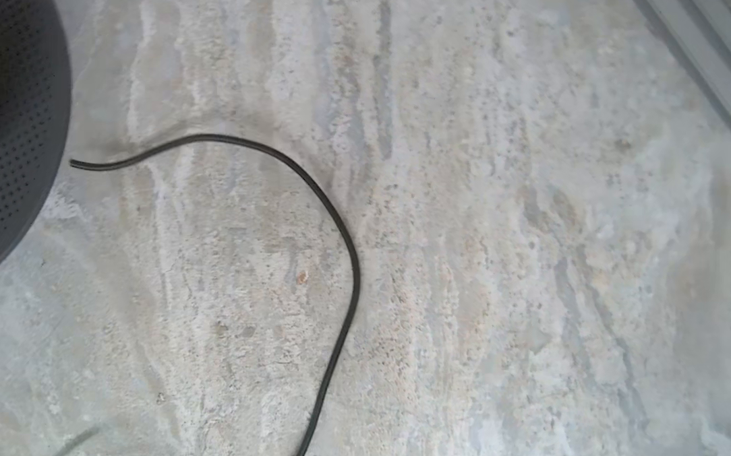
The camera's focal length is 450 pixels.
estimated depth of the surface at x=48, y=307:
20.1 centimeters
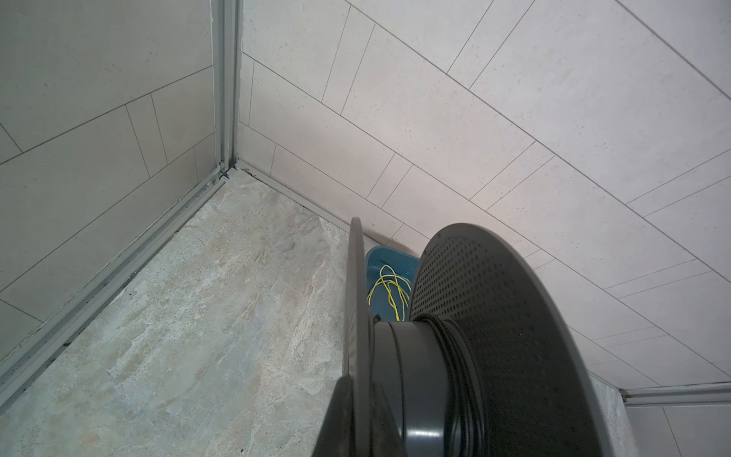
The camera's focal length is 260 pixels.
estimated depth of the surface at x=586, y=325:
59.5 centimeters
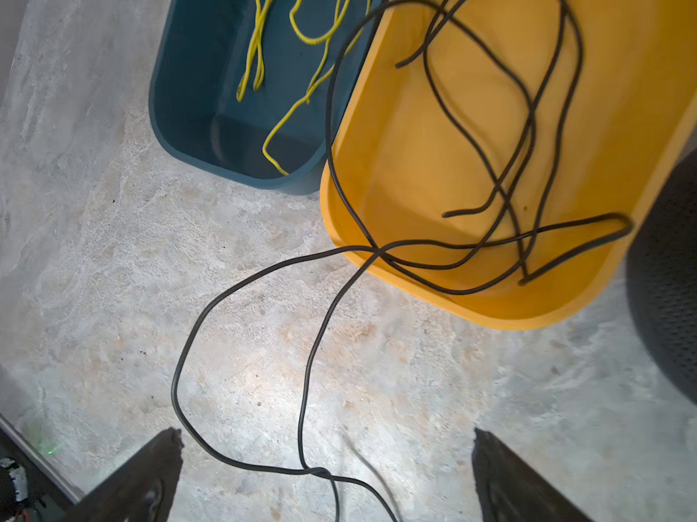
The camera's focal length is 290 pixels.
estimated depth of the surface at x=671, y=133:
16.1 centimeters
